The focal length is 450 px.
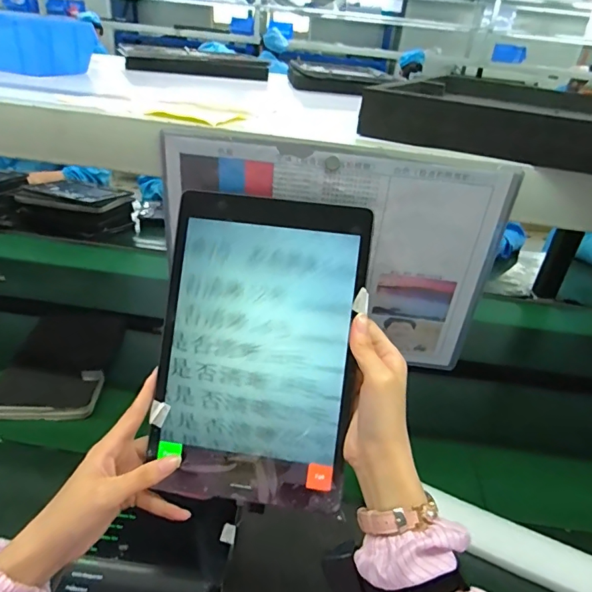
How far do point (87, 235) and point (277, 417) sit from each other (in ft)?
3.603

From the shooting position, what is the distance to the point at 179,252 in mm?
407

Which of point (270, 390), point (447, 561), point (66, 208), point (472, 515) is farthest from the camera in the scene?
point (66, 208)

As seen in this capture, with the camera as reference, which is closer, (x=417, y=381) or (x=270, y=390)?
(x=270, y=390)

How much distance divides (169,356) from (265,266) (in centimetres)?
11.6

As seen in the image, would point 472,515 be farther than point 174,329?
Yes

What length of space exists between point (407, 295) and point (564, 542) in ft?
1.391

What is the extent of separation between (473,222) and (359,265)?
0.386 ft

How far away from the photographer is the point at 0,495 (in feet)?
1.827

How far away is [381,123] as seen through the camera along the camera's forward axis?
0.414 metres

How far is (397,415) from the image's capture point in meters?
0.338

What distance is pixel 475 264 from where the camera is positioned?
428 millimetres

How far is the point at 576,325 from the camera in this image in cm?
118.9

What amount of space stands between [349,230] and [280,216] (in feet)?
0.201

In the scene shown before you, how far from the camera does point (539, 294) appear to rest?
126.1 centimetres

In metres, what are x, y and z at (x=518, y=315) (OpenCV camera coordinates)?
(0.624, 0.053, 1.249)

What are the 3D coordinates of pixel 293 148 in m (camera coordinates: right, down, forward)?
(-0.002, -0.132, 0.399)

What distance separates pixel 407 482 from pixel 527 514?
44.9 cm

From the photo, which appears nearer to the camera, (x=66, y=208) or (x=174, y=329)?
(x=174, y=329)

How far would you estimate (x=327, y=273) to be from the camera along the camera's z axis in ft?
1.267

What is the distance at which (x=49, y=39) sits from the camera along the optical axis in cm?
62.7

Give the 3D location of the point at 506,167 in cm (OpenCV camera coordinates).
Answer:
(17.7, -10.9, 37.7)

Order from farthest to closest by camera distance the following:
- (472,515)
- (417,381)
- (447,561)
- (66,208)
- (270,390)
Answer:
(66,208)
(417,381)
(472,515)
(270,390)
(447,561)
